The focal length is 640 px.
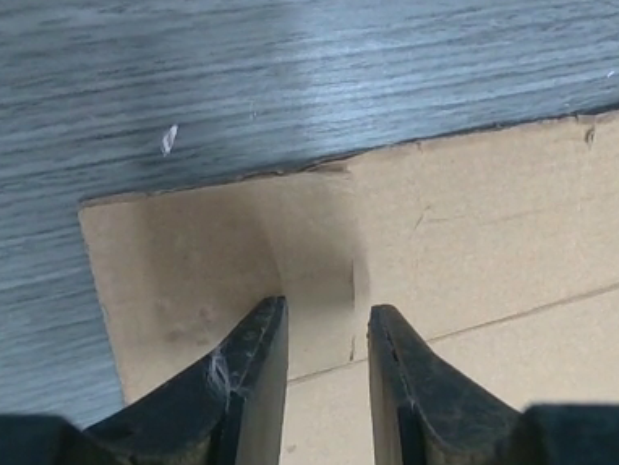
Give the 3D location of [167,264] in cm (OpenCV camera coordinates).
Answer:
(-3.1, 0.7, 14.0)

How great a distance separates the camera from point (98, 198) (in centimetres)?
12.9

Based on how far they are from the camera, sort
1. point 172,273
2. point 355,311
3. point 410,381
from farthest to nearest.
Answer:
1. point 355,311
2. point 172,273
3. point 410,381

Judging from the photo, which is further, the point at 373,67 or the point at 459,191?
the point at 459,191

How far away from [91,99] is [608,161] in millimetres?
132

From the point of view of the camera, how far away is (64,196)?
12.6 cm

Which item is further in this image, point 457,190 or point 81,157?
point 457,190

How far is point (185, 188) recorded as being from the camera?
0.440 ft

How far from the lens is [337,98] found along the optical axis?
5.38 inches

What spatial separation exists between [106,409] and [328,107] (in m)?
0.087

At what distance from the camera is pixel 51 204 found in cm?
12.6

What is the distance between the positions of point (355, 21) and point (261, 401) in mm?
78

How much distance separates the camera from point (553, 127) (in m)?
0.159

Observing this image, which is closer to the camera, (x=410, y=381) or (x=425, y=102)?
(x=410, y=381)

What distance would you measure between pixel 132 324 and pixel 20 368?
2.5 cm

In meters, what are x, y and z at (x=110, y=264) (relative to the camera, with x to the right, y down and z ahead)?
(-0.042, 0.007, 0.136)

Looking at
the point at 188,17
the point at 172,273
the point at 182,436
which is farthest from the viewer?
the point at 172,273

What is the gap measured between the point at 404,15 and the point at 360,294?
6.8 centimetres

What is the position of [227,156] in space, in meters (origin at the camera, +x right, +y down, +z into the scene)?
(-0.017, -0.016, 0.134)

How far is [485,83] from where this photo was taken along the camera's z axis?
14.7 cm

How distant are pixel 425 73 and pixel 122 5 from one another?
6.5cm

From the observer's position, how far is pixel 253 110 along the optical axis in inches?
5.19

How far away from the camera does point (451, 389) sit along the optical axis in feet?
0.293
